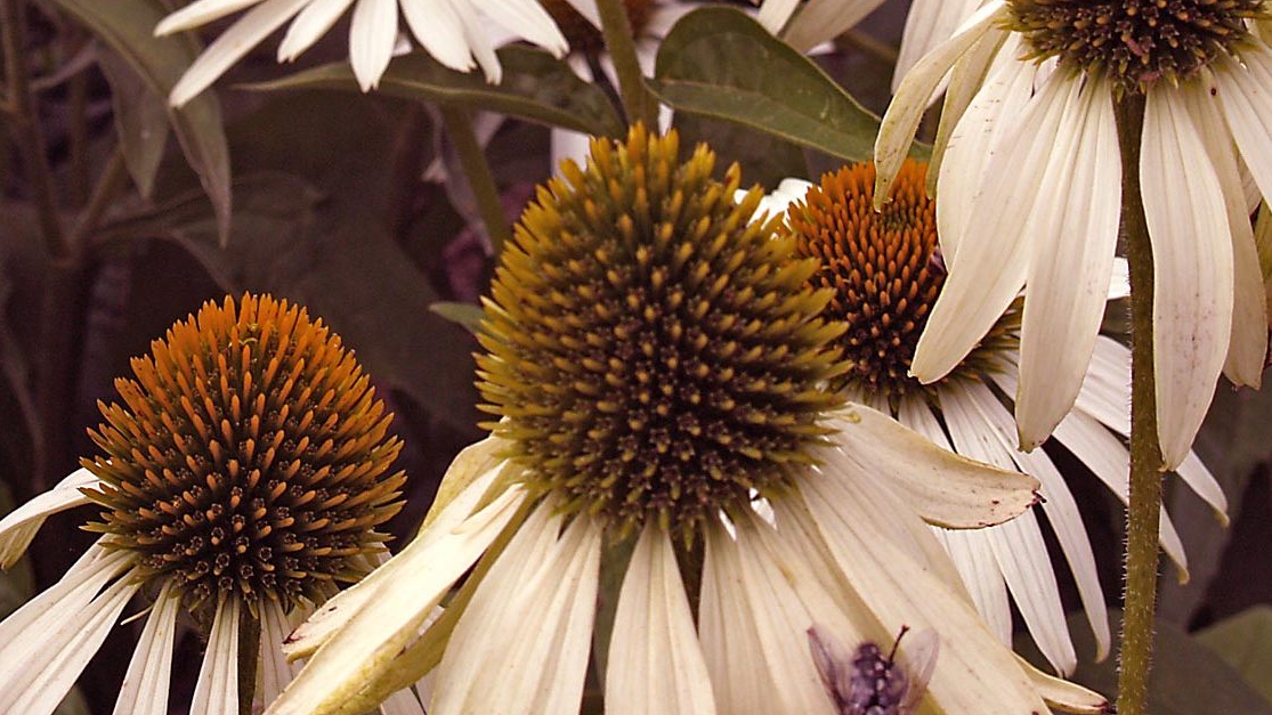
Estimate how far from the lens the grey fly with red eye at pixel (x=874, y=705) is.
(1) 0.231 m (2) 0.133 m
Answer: (1)
